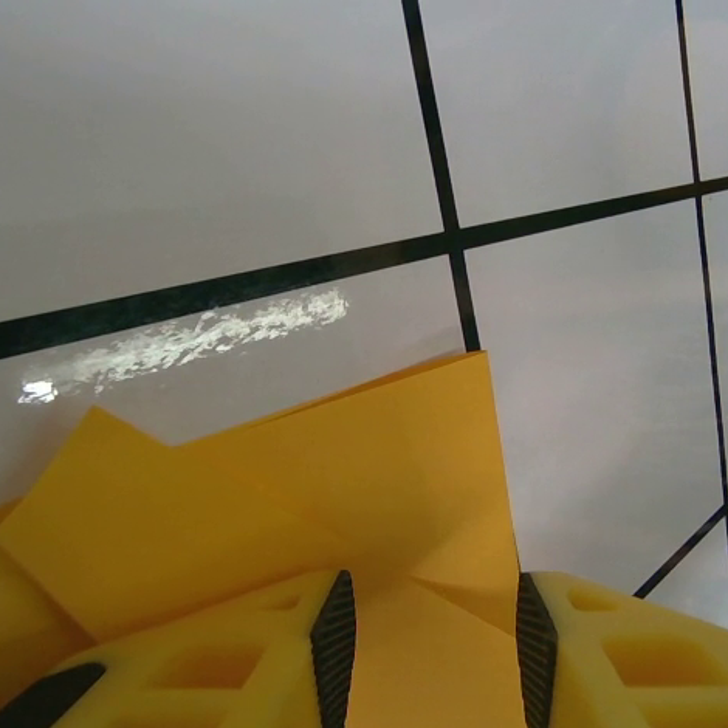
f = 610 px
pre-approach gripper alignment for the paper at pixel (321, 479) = 1.8 cm left / 1.6 cm up
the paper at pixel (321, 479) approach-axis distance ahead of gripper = 0.9 cm
